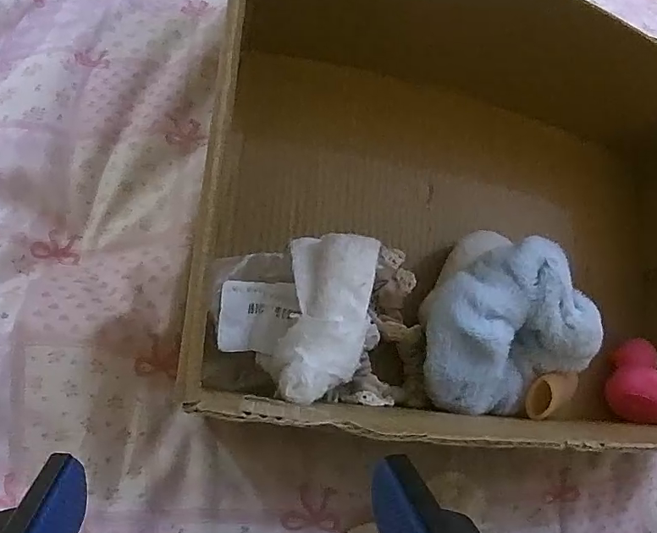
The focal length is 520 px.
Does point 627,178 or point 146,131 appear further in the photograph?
point 627,178

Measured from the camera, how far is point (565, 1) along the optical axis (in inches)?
7.63

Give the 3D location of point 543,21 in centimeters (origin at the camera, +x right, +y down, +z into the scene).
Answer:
(10.4, -11.4, 21.0)

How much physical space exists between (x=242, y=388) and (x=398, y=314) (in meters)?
0.08

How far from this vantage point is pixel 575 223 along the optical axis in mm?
289

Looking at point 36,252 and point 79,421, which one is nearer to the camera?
point 79,421

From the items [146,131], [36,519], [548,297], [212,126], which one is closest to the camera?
[36,519]

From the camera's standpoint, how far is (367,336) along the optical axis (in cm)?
22.0

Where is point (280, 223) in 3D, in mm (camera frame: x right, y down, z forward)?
(-22, -20, 242)

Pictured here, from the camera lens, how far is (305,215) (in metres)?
0.25

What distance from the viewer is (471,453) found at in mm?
227

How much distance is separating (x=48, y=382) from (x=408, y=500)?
156mm

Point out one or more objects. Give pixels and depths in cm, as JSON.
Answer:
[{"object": "open cardboard box", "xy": [488, 153], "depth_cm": 28.1}, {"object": "small tan cup", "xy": [550, 396], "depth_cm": 22.5}, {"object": "white cloth", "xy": [328, 323], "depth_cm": 19.4}, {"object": "pink rubber duck", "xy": [640, 382], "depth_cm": 24.5}]

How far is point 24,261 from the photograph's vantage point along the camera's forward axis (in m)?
0.21

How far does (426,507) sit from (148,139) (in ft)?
0.77

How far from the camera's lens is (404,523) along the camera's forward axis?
88 mm

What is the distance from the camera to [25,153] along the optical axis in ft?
0.76

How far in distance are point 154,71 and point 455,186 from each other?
18.5cm
